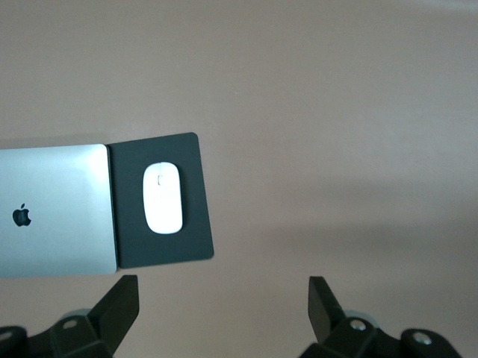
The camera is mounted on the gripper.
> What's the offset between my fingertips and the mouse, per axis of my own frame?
Left by 4.5 inches, up by 0.5 inches and forward by 11.7 inches
